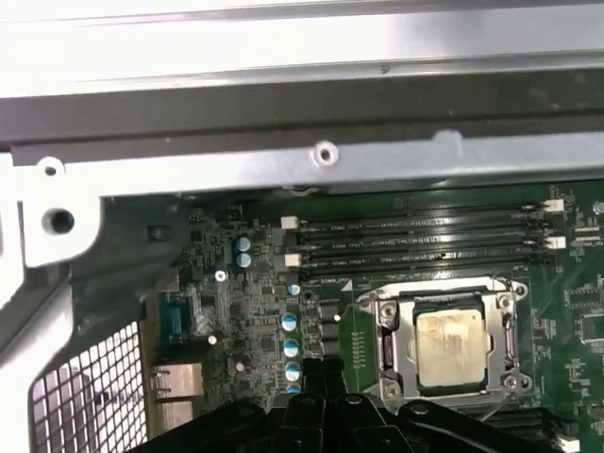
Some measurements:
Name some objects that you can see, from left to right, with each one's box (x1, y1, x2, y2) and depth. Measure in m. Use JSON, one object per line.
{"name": "green motherboard", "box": [164, 181, 604, 453], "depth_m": 0.218}
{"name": "blue cylindrical capacitor", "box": [235, 236, 251, 252], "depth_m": 0.209}
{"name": "blue cylindrical capacitor", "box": [236, 253, 252, 268], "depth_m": 0.209}
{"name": "blue cylindrical capacitor", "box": [281, 313, 297, 332], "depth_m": 0.209}
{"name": "blue cylindrical capacitor", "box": [283, 339, 299, 359], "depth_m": 0.209}
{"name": "blue cylindrical capacitor", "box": [285, 362, 301, 382], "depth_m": 0.211}
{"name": "blue cylindrical capacitor", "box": [287, 284, 301, 296], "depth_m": 0.210}
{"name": "black memory slot", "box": [299, 254, 551, 282], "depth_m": 0.220}
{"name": "metal CPU socket bracket", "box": [357, 277, 532, 411], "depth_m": 0.214}

